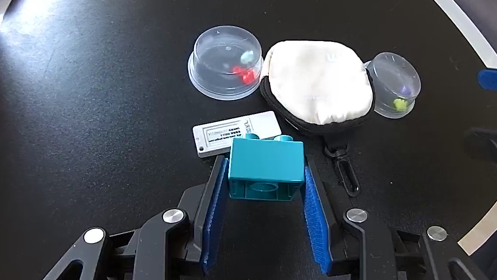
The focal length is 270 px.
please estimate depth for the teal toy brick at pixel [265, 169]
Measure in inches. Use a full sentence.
Seen from the camera, the teal toy brick at pixel [265, 169] lies at a depth of 4 in.
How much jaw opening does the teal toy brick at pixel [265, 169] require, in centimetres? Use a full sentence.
The real-world width of the teal toy brick at pixel [265, 169] is close to 3 cm.
